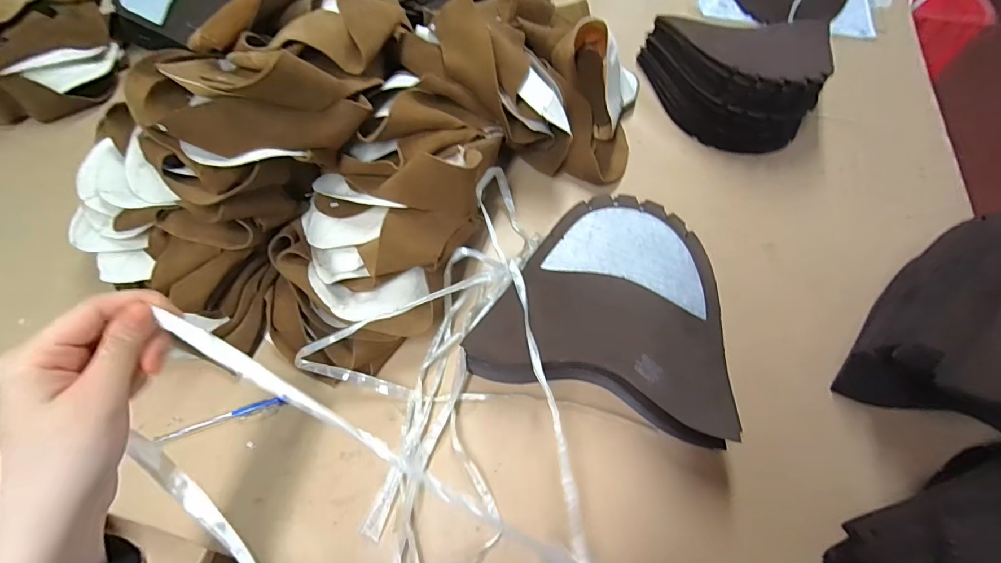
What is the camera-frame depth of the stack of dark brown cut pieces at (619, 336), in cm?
45.7
